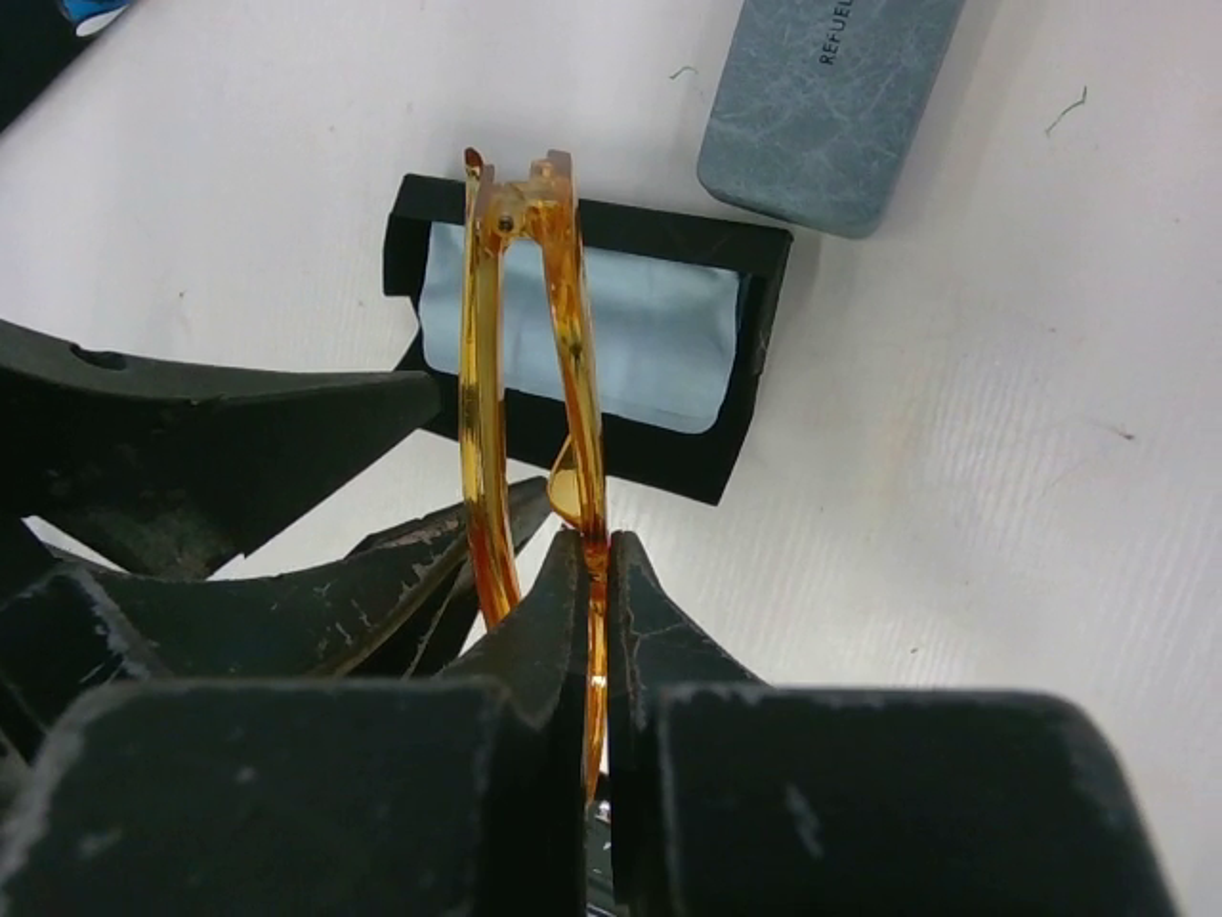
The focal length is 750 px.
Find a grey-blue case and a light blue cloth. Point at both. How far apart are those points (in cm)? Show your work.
Grey-blue case: pixel (825, 86), depth ≈ 23.9 cm
Light blue cloth: pixel (663, 314), depth ≈ 30.2 cm
Difference across the image ≈ 7.8 cm
Depth difference = 30.2 − 23.9 = 6.3 cm
Distance = √(difference across the image² + depth difference²) = √(7.8² + 6.3²) = 10.0 cm
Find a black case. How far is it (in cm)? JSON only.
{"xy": [680, 463], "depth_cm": 29.2}
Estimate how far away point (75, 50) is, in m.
0.380
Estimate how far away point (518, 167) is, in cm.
31.6
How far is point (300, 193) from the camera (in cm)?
35.6
